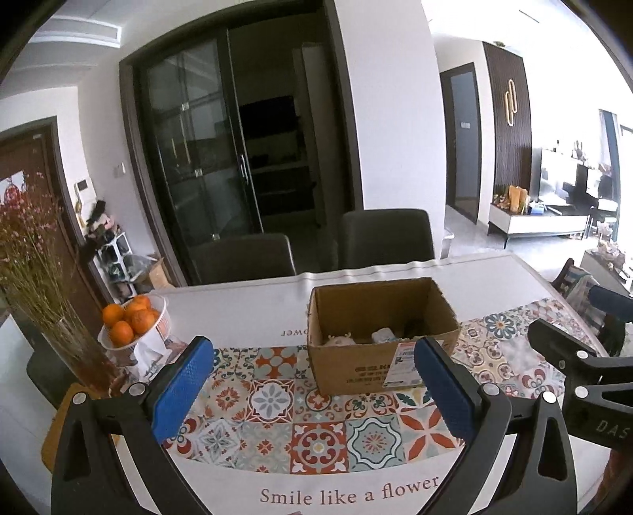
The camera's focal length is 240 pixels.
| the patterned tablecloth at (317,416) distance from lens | 38 centimetres. |
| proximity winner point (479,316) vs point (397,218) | Point (479,316). |
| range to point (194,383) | 9 centimetres. |
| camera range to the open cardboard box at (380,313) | 49 centimetres. |
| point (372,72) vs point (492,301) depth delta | 52 centimetres. |
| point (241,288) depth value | 78 centimetres. |
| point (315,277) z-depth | 78 centimetres. |
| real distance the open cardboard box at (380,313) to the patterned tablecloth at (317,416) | 24 centimetres. |
